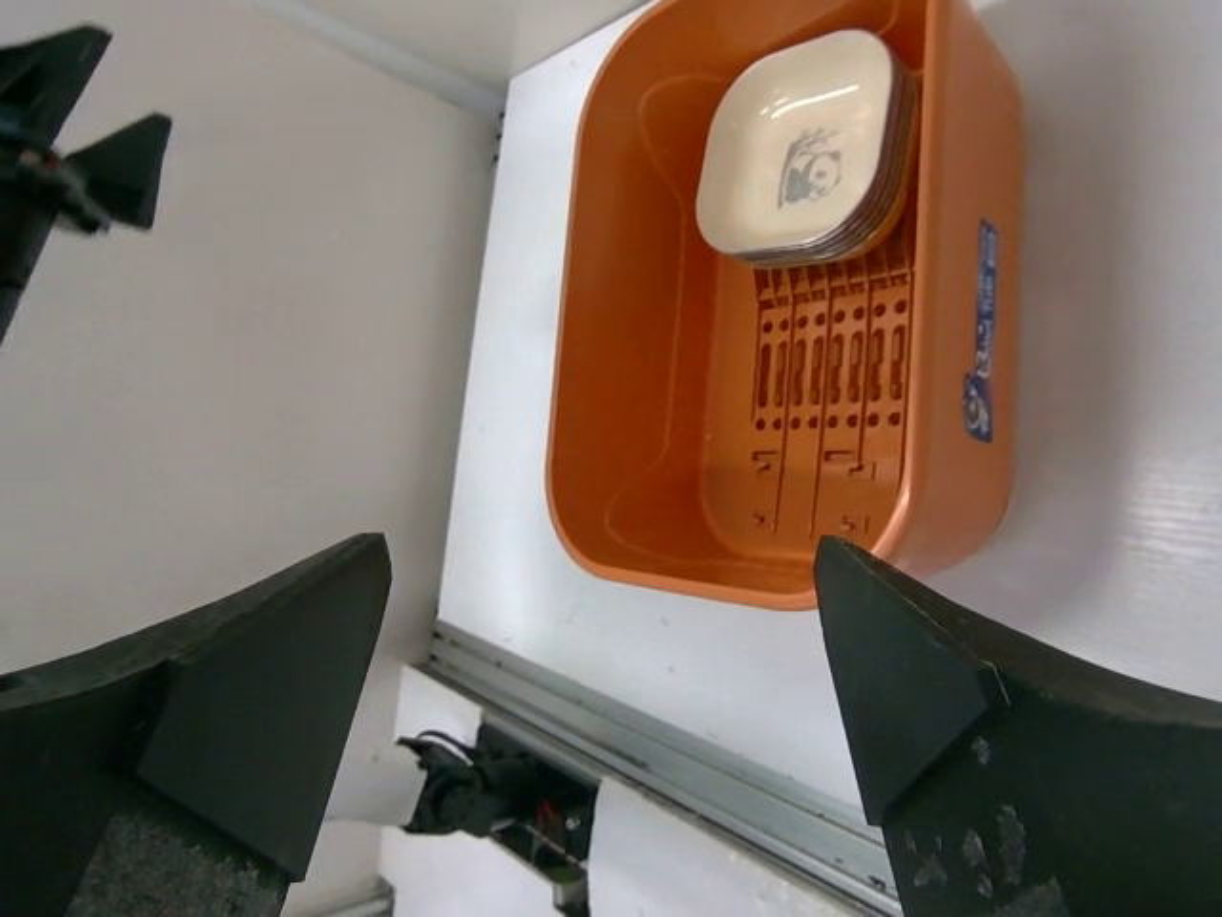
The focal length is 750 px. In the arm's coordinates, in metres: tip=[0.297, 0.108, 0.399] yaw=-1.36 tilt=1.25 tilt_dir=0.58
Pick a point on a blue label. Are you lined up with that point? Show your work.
Blue label: pixel (978, 383)
Spot straight below the gripper: (1142, 592)
Gap right in the picture ≈ -0.040 m
Gap up in the picture ≈ 0.107 m
Picture right, in the arm's axes = (cos(yaw), sin(yaw)) = (cos(-1.36), sin(-1.36)) = (0.209, -0.978)
Picture up, in the arm's axes = (-sin(yaw), cos(yaw)) = (0.978, 0.209)
Move = gap right · picture right + gap up · picture up = -0.040 · (0.209, -0.978) + 0.107 · (0.978, 0.209) = (0.096, 0.061) m
Target = tip + move = (0.297, 0.108) + (0.096, 0.061) = (0.393, 0.169) m
Distance to move = √(0.096² + 0.061²) = 0.114 m
Lined up (within 0.02 m)? 0.114 ≥ 0.02, so no
